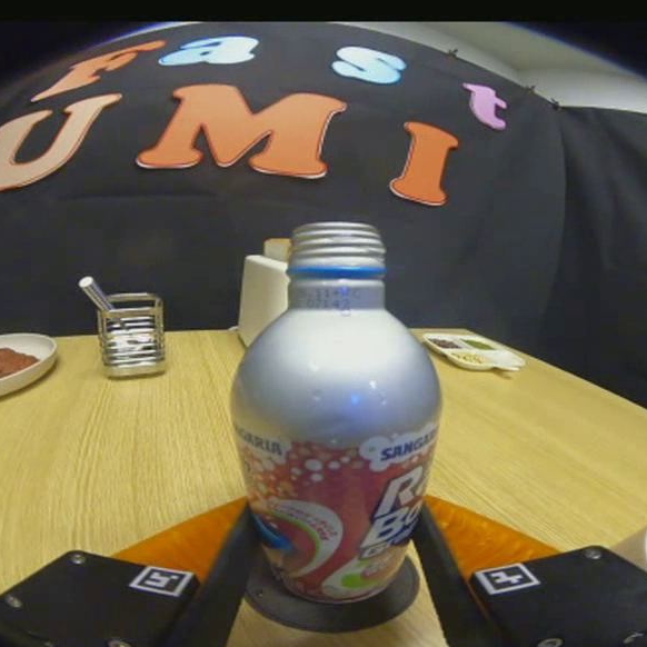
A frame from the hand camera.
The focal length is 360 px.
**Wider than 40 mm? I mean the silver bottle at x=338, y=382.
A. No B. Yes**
B. Yes

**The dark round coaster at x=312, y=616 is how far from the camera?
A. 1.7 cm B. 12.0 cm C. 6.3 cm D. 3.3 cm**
B. 12.0 cm

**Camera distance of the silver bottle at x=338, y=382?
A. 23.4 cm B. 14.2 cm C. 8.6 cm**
C. 8.6 cm

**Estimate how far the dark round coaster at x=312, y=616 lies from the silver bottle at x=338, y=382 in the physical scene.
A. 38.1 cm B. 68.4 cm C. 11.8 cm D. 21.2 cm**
C. 11.8 cm

